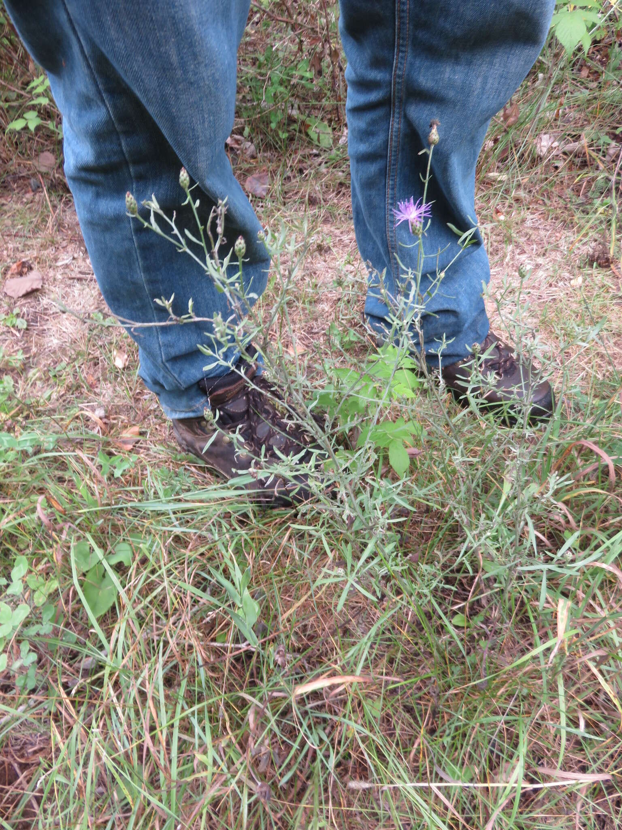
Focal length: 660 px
Query: What's the distance between the small green plant @ (371, 402) and the dead leaf @ (326, 683) in cm?
Result: Around 32.9 centimeters.
Query: What's the z-distance of the brown hiking boot @ (252, 438) from the camera in cm?
Result: Around 86.1 centimeters.
Query: Tell me how far into the scene the small green plant @ (371, 402) sits, measured from the camera. Use cm.
Result: Around 80.9 centimeters.
Query: Tell me how far into the scene the dead leaf @ (326, 683) sits, measured from the camera. Use cm.
Result: Around 63.2 centimeters.
Query: Where along the depth axis is the point at (166, 503), counting from the camera in cm?
Result: Around 85.0 centimeters.
